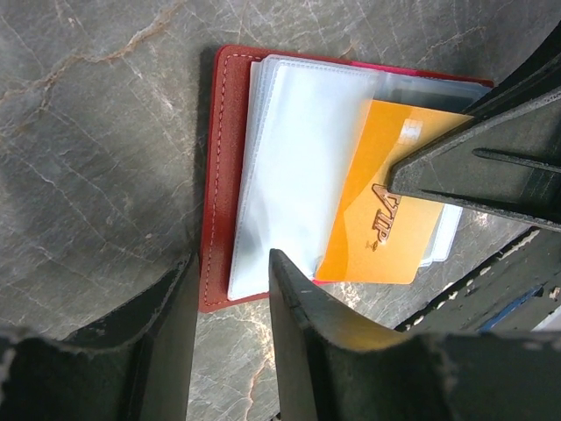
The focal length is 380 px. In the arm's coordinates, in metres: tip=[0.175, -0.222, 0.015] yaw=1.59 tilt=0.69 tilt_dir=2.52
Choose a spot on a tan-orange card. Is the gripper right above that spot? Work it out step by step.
Tan-orange card: at (385, 221)
Where the gripper would land: (228, 255)
Gap right in the image ≈ 0.075 m
Gap up in the image ≈ 0.005 m
Image right, in the arm's axes = (cos(yaw), sin(yaw)) = (cos(1.59), sin(1.59)) = (-0.019, 1.000)
Image up, in the arm's axes = (-sin(yaw), cos(yaw)) = (-1.000, -0.019)
Move = gap right * image right + gap up * image up = 0.075 * (-0.019, 1.000) + 0.005 * (-1.000, -0.019) = (-0.006, 0.075) m
Goal = tip + move = (0.175, -0.222) + (-0.006, 0.075) = (0.169, -0.147) m
Distance to move = sqrt((-0.006)^2 + 0.075^2) = 0.075 m
Lined up (within 0.02 m)? 0.075 >= 0.02, so no
